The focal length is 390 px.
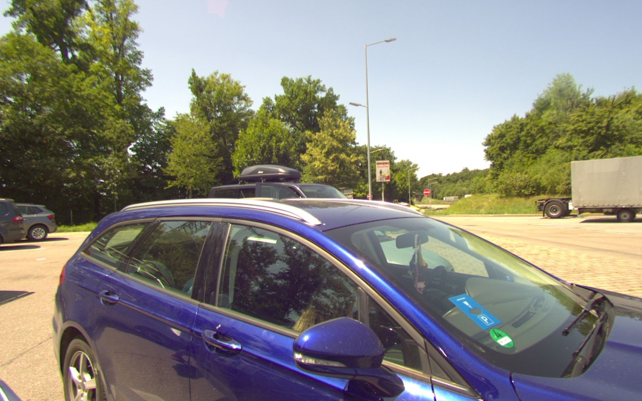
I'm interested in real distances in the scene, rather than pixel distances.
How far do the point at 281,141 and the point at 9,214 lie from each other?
79.5ft

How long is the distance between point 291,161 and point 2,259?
26.8 m

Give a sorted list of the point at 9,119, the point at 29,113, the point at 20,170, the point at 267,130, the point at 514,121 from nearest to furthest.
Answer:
the point at 9,119
the point at 20,170
the point at 29,113
the point at 267,130
the point at 514,121

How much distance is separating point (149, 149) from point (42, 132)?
1405 cm

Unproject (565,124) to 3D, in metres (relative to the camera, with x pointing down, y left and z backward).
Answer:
(-7.38, -24.47, -39.78)

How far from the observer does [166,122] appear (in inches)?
1866

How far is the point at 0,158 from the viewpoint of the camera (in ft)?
78.7

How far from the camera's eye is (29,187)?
2504cm

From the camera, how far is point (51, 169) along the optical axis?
23.8 metres

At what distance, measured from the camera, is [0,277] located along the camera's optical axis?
7.96 m

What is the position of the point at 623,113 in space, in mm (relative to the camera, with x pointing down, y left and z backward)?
(-7791, -27682, -36429)

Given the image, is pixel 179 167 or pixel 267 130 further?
pixel 267 130

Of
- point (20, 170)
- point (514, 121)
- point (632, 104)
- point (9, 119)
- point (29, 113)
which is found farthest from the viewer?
point (514, 121)

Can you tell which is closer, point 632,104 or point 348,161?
point 348,161

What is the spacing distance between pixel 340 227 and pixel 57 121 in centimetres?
3169

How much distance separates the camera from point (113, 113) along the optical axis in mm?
30835

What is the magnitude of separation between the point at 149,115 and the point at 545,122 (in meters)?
46.6

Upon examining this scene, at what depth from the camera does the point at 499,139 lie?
47.6 metres

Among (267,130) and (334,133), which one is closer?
(334,133)

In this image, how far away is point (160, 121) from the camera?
42616 mm

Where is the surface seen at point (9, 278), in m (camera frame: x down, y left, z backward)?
(1.56, 6.37, -7.79)

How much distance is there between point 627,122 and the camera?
3693cm

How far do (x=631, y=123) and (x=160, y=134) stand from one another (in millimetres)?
44908
